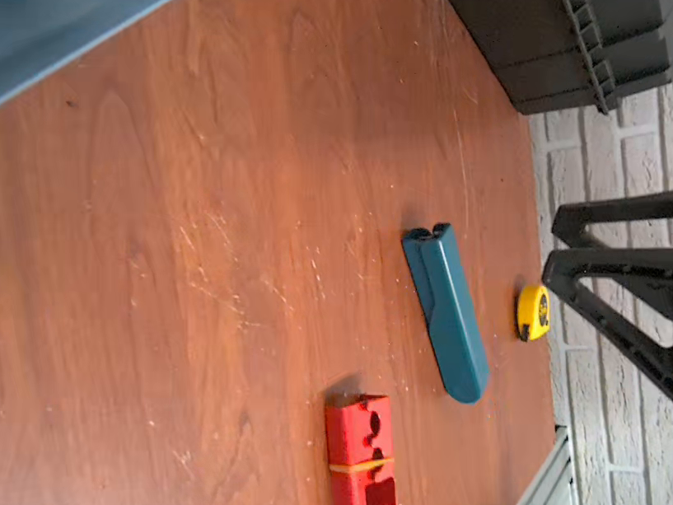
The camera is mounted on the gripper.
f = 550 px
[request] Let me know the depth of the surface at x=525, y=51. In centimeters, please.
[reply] Looks like 56.0cm.
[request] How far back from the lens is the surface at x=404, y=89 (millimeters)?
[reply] Around 431mm.
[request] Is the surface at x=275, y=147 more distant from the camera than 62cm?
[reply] no
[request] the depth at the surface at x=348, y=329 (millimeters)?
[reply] 344mm or so.
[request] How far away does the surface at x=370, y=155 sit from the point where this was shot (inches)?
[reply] I'd estimate 15.0in.
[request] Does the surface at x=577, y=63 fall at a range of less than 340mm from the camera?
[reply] no
